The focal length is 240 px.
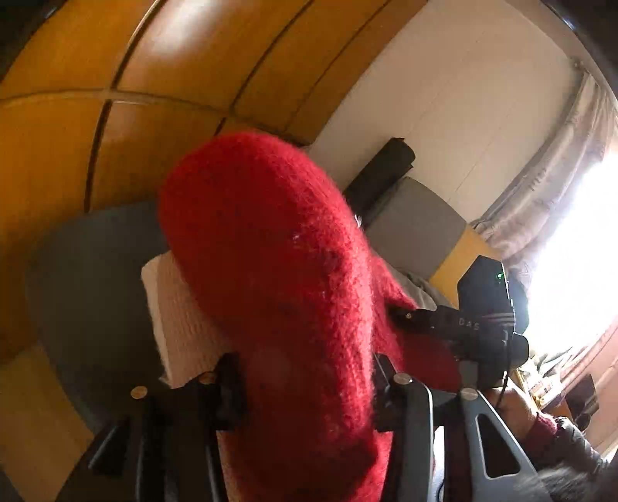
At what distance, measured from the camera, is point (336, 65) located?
750mm

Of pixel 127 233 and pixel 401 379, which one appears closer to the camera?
pixel 401 379

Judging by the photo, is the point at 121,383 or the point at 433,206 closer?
the point at 121,383

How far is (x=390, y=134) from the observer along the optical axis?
1017 millimetres

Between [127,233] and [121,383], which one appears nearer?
[121,383]

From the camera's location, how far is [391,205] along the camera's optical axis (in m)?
0.995

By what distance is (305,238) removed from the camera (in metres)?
0.087

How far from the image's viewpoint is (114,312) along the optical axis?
0.220 metres

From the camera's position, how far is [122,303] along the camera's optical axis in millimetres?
235

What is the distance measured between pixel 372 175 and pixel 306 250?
1090 millimetres

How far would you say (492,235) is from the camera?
3.123 ft

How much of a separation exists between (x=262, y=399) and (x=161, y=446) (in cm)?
4.6

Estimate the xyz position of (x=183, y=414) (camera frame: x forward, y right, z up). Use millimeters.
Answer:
(61, -41, -49)

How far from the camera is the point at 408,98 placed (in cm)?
90.6

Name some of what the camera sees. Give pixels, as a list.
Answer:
- fuzzy red knit garment (278,294)
- window (579,251)

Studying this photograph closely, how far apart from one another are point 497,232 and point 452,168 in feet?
1.353

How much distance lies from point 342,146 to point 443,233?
67.4 cm

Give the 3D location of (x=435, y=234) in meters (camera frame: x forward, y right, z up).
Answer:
(0.963, 0.598, 0.157)
